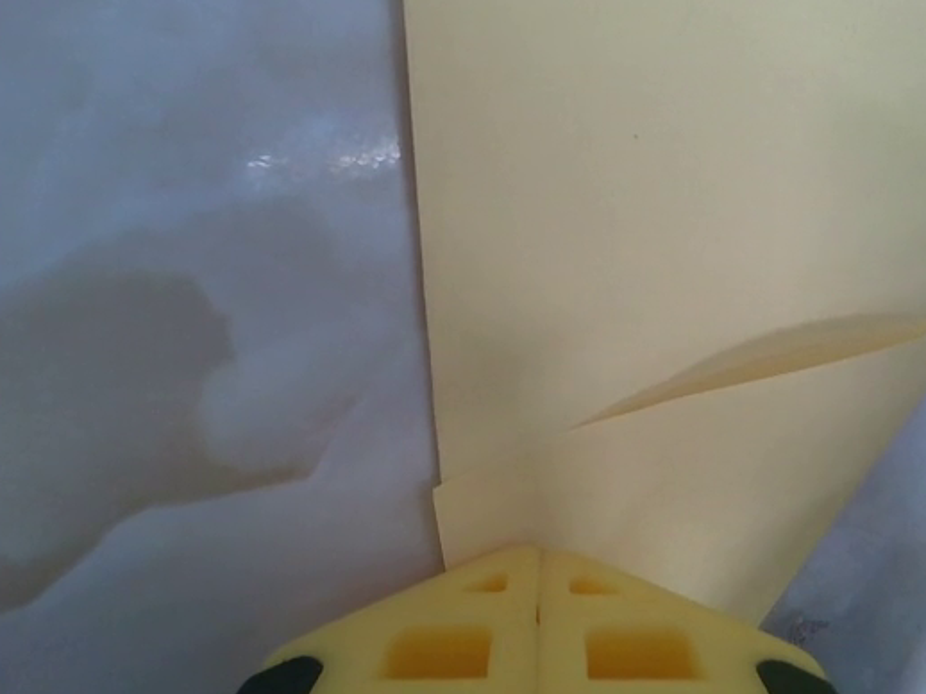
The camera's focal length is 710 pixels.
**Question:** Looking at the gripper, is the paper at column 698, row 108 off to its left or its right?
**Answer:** Right

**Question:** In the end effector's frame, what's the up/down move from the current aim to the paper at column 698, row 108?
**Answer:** Up: 6 cm

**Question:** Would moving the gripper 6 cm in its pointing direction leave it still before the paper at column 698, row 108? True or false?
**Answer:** False

